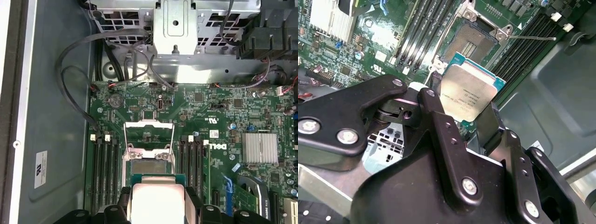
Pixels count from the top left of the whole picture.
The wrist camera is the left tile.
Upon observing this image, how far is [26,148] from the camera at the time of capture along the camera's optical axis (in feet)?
0.423

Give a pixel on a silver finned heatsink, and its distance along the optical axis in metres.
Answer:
(261, 148), 0.255 metres

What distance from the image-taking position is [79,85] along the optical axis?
239 millimetres

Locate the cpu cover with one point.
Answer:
(149,123)

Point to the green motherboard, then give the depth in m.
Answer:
(209, 107), 0.272 m

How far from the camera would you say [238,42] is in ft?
0.817

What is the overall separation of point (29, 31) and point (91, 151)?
178 mm

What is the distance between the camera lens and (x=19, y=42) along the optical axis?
128 millimetres

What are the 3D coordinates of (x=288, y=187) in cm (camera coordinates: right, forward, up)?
(19.7, 25.8, -10.4)

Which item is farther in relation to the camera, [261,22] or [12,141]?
[261,22]

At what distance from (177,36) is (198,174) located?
0.182 meters

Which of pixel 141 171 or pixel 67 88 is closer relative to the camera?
pixel 67 88

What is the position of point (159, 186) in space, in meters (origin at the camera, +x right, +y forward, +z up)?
(0.008, 0.141, -0.055)

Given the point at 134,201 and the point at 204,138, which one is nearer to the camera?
the point at 134,201

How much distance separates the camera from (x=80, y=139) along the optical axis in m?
0.250

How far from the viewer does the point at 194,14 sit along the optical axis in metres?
0.200

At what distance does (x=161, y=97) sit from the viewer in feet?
0.872

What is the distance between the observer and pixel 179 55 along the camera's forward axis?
0.200 m

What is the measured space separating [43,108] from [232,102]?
24.4cm

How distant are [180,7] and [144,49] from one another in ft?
0.344
